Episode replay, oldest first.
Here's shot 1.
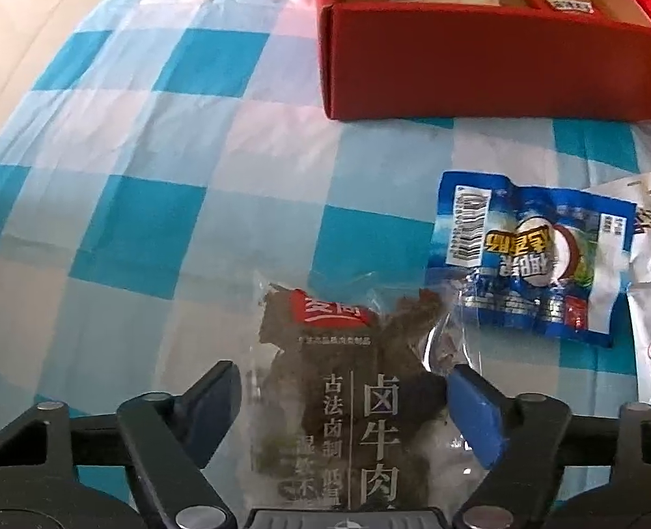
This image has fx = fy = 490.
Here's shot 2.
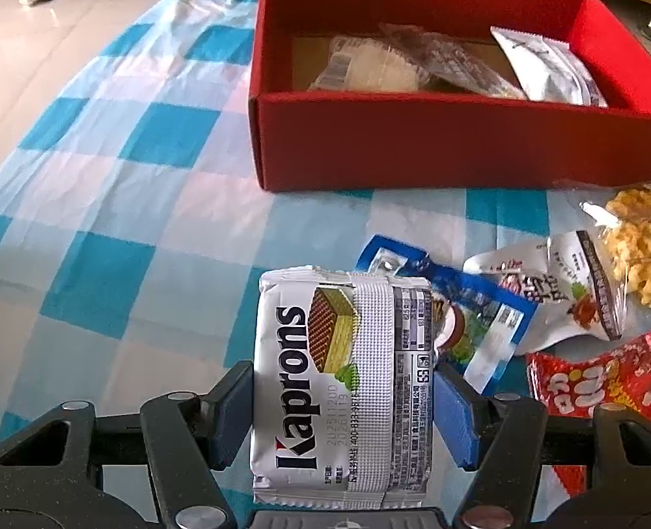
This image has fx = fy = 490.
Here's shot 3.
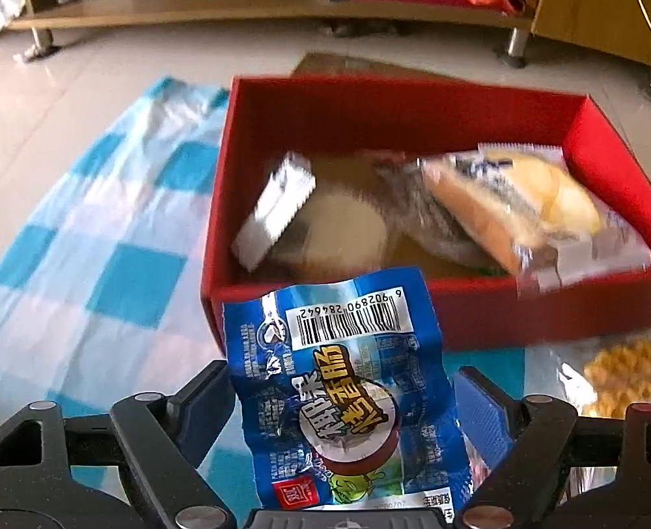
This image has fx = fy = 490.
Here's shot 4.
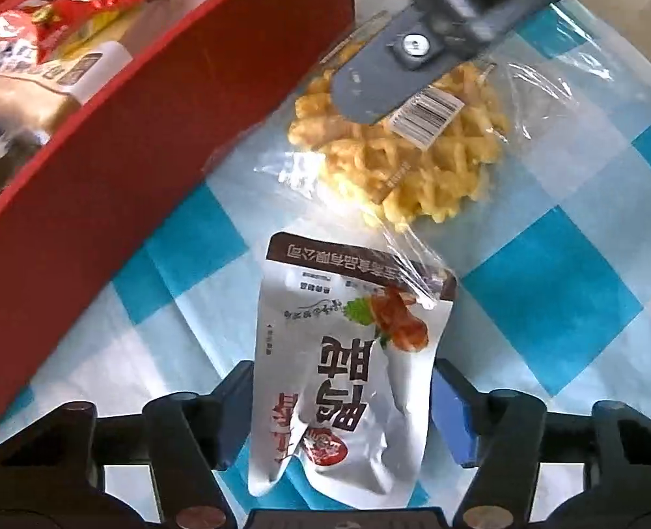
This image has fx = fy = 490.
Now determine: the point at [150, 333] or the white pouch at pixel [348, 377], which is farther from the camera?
The point at [150, 333].

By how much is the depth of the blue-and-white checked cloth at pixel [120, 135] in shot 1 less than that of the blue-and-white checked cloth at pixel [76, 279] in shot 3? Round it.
0.06 m.

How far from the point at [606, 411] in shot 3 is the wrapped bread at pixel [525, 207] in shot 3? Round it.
0.13 m.

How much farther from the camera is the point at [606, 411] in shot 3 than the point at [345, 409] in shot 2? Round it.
0.10 m.

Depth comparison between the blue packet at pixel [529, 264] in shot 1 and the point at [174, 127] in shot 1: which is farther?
The point at [174, 127] in shot 1.

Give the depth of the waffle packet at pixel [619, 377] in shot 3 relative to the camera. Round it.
0.24 m.

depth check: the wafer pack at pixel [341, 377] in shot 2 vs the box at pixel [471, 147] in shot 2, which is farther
The box.

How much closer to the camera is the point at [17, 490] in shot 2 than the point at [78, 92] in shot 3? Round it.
0.84 m.

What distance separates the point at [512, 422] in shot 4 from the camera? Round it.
0.09 m.

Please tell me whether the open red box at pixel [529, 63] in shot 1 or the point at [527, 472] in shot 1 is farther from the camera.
The open red box at pixel [529, 63] in shot 1.

